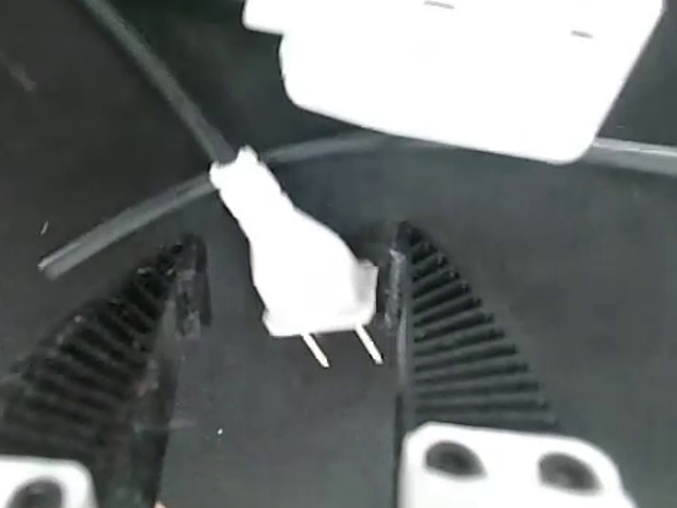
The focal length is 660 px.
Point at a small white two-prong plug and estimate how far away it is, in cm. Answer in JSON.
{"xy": [305, 275], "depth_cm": 13.0}
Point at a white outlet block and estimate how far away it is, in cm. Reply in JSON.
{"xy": [457, 29], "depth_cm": 9.6}
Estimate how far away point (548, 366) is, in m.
0.155
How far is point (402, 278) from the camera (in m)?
0.110
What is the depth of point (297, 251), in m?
0.128
